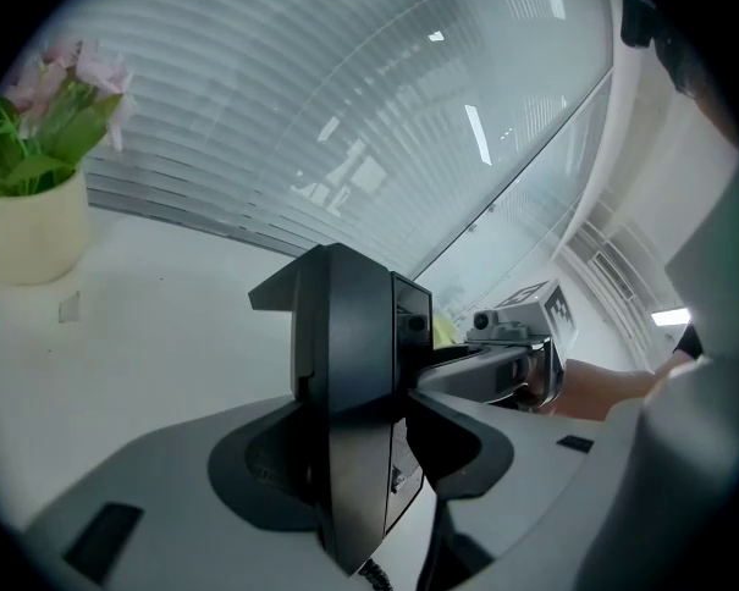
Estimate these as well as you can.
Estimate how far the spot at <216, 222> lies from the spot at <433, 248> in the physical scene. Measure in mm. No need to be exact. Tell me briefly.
555mm
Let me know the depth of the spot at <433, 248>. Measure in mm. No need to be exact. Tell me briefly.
Around 563mm.
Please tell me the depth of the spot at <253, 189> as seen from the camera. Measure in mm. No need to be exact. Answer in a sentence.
The spot at <253, 189> sits about 231mm away.
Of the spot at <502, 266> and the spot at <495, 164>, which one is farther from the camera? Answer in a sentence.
The spot at <502, 266> lies farther out.
